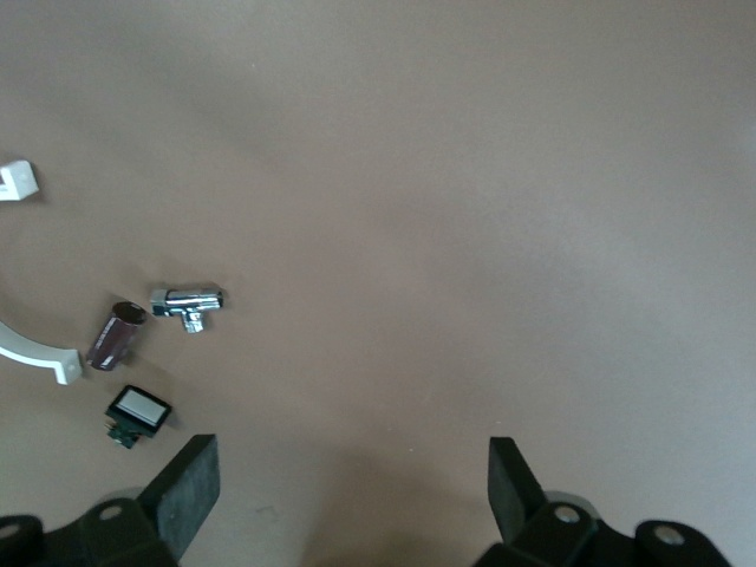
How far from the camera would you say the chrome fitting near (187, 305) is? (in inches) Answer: Somewhere near 15.6 in.
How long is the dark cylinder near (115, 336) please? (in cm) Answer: close to 6.7 cm
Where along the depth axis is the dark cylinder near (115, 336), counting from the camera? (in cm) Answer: I'd say 40.0 cm.
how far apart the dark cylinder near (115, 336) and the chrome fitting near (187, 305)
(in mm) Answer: Roughly 72 mm in a straight line.
